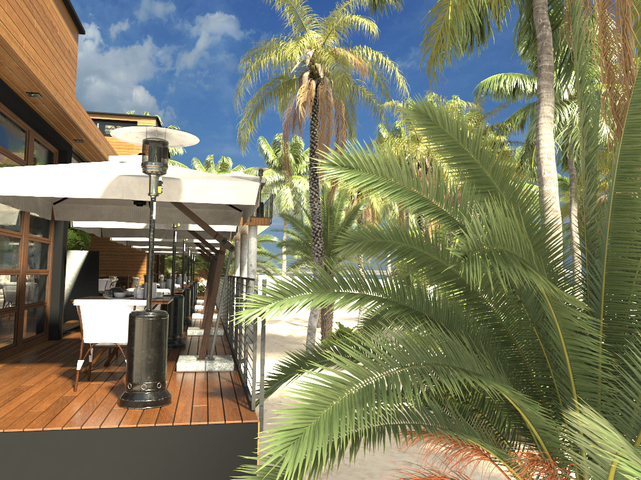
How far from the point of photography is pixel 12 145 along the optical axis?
648cm

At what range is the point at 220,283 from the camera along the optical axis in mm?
13609

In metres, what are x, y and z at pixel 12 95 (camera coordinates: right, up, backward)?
(-3.33, 1.45, -6.00)

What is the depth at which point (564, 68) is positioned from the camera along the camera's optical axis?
13377 mm

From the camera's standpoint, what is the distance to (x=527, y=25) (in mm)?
13512

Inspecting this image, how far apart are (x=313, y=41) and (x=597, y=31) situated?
514 inches

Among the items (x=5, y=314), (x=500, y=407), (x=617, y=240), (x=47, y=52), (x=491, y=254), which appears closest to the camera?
(x=491, y=254)

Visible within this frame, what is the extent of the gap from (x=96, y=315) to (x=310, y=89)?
15.2 metres

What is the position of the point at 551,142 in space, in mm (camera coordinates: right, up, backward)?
(4554, 1725, -10959)

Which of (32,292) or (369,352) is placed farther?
(32,292)

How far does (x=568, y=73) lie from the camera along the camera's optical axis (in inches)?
526

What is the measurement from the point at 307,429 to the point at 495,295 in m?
2.50

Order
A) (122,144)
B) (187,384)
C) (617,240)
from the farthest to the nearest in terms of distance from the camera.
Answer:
(122,144)
(187,384)
(617,240)

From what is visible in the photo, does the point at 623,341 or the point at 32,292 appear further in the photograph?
the point at 32,292

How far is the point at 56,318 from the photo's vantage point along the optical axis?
323 inches

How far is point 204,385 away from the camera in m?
5.09

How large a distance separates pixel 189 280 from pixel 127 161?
45.3 feet

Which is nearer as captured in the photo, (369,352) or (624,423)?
(369,352)

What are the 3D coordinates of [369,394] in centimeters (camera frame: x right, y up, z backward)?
(24, -82, -277)

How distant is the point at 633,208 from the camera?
10.5 feet

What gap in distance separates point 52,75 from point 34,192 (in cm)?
207

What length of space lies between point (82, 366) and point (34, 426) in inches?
95.6

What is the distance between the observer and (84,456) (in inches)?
145
